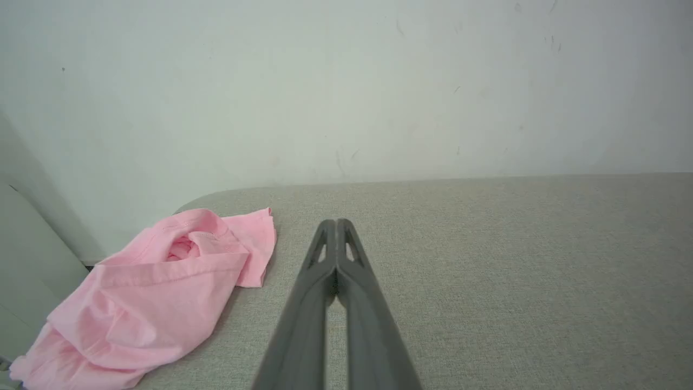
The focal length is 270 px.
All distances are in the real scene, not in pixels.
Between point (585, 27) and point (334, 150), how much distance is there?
0.521 meters

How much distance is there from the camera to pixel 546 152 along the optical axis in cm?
59.3

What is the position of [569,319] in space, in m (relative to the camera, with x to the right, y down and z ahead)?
(0.197, 0.114, 0.224)

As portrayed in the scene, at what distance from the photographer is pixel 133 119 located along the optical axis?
557 mm

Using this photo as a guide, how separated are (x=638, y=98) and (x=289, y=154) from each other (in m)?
0.750

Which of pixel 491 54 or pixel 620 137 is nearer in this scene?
pixel 491 54

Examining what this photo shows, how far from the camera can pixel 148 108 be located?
54.3cm

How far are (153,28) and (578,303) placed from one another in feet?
2.357

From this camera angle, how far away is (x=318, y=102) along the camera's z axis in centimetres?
53.7

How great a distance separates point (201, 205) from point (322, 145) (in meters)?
0.265

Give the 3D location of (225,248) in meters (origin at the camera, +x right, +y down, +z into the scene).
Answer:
(-0.126, 0.065, 0.286)

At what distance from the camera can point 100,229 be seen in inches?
28.83

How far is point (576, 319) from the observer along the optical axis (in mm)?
223

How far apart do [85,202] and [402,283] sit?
2.774 ft

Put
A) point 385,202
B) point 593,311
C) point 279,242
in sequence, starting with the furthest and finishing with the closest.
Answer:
point 385,202
point 279,242
point 593,311

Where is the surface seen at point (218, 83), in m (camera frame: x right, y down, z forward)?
(-0.243, -0.206, 0.517)

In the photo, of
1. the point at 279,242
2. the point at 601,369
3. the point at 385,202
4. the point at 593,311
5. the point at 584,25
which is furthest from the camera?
the point at 584,25

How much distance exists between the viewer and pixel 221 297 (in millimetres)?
253

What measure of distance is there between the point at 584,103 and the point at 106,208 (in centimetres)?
116.0

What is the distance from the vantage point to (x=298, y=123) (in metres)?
0.561

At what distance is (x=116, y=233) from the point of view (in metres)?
0.742

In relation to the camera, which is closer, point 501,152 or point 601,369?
point 601,369

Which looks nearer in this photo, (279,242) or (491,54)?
(279,242)
